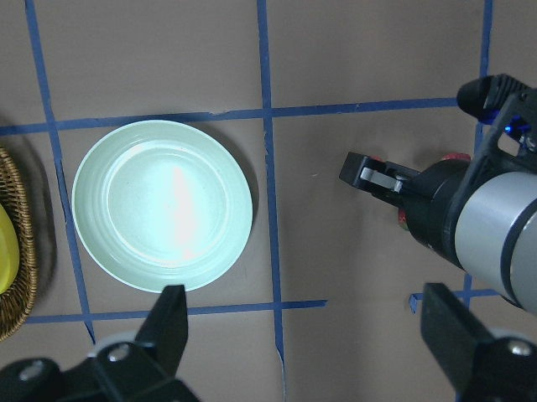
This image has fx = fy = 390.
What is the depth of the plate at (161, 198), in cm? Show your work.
True size ≈ 19.8 cm
Edges: (73, 210), (251, 200)
Size in the image = √((251 − 73)² + (210 − 200)²) = 178 px
Distance = focal length × true size ÷ size in the image = 390 × 19.8 ÷ 178 = 43.4 cm
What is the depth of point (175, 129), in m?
0.42
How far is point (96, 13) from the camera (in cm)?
40.4
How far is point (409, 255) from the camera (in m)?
0.48
